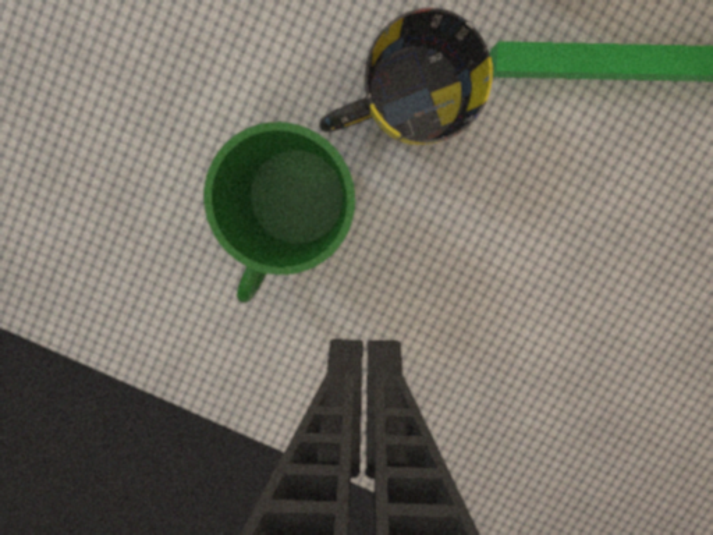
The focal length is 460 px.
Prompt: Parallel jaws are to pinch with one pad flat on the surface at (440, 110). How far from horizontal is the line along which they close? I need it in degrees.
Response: 90°

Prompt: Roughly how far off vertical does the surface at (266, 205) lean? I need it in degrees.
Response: 90°

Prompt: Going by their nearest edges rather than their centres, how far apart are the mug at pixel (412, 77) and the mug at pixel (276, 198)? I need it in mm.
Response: 9 mm

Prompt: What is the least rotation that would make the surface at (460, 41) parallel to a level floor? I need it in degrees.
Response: 86°

